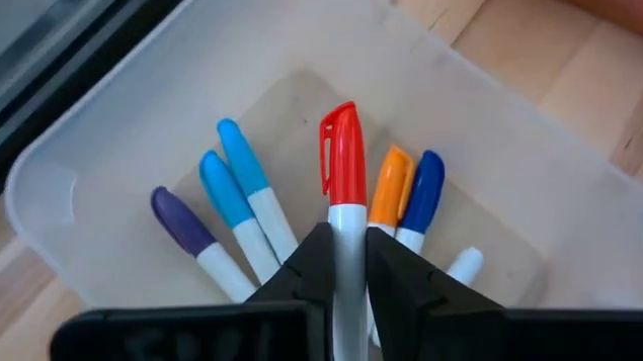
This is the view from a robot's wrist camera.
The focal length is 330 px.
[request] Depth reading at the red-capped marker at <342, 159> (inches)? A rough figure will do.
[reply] about 4 inches
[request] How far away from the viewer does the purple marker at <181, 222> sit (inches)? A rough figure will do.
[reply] about 6 inches
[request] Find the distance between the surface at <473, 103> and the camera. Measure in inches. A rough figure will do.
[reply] about 6 inches
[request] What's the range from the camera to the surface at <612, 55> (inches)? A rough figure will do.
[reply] about 7 inches
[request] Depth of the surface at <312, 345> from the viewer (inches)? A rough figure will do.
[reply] about 2 inches
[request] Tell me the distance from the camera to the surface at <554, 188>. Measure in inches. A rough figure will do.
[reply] about 6 inches
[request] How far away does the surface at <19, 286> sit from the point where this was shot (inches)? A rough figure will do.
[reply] about 6 inches
